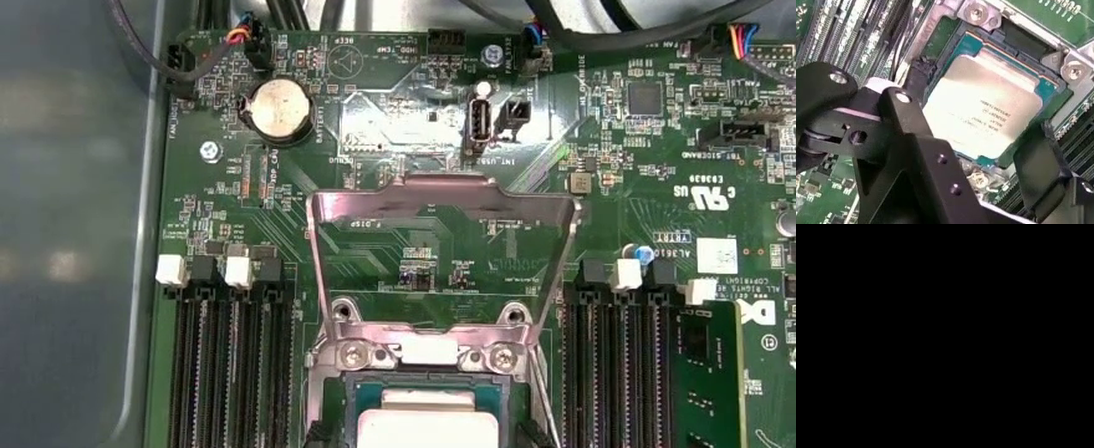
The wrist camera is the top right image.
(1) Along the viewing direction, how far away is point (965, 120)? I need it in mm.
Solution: That's 148 millimeters.
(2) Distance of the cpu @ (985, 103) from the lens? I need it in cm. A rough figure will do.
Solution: Roughly 14 centimeters from the viewpoint.
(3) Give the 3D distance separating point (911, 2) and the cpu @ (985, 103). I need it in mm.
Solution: Straight line: 49 millimeters.
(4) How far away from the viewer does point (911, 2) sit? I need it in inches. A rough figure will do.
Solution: It's 5 inches away.
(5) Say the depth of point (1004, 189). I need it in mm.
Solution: About 178 millimeters from the camera.
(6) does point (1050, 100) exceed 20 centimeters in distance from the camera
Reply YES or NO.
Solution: NO
